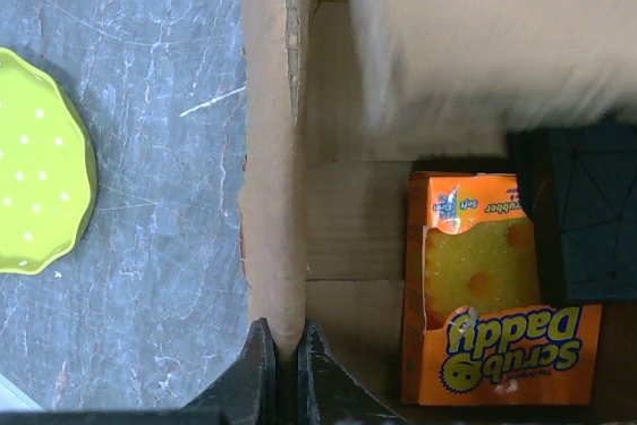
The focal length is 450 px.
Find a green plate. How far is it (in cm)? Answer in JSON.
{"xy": [10, 160], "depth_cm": 40.3}
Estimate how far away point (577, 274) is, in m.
0.218
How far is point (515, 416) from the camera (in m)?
0.257
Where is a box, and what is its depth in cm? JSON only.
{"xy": [494, 349], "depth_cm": 25.1}
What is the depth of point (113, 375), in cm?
43.8
